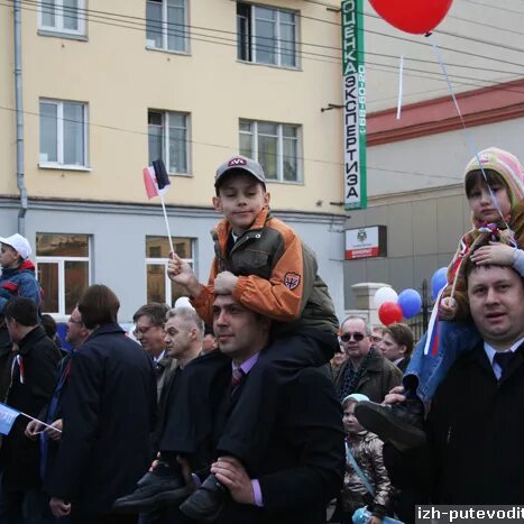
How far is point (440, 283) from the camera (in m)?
12.20
